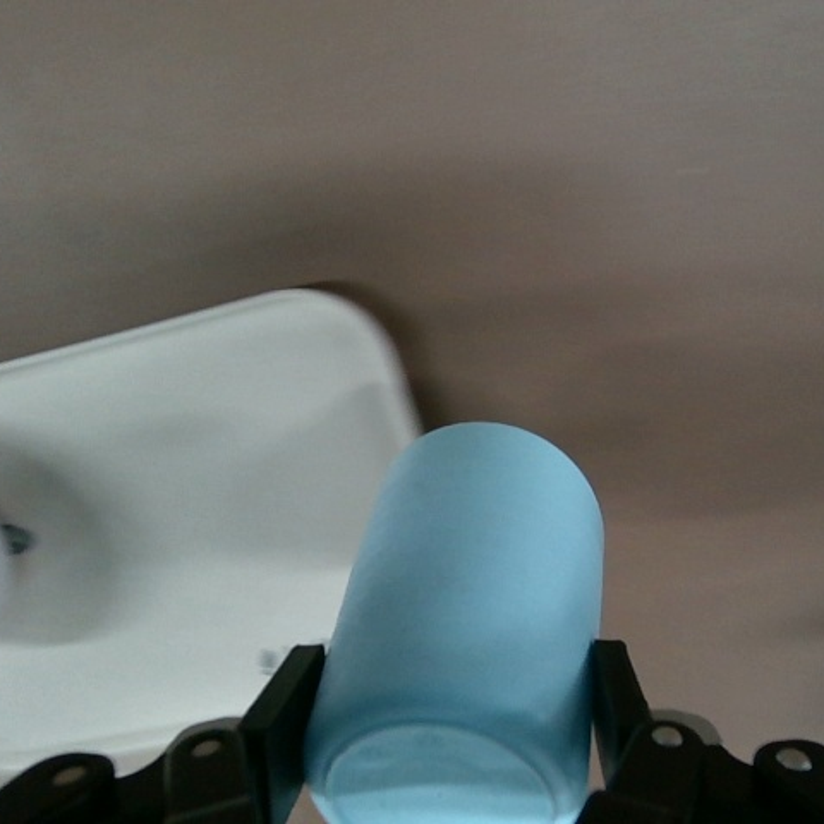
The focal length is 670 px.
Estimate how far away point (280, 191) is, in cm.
23.7
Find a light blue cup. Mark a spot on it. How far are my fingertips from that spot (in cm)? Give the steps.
Where the fingertips would meet: pixel (459, 671), depth ≈ 16.4 cm
Light blue cup: pixel (452, 713), depth ≈ 11.6 cm
Ahead = object depth − fingertip depth = 11.6 − 16.4 = -4.8 cm
Right of the fingertips ≈ 0.2 cm
Down from the fingertips ≈ -1.1 cm
Total distance = √(ahead² + right² + down²) = √((-4.8)² + 0.2² + (-1.1)²) = 4.9 cm
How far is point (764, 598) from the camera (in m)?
0.31
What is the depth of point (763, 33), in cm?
21.4
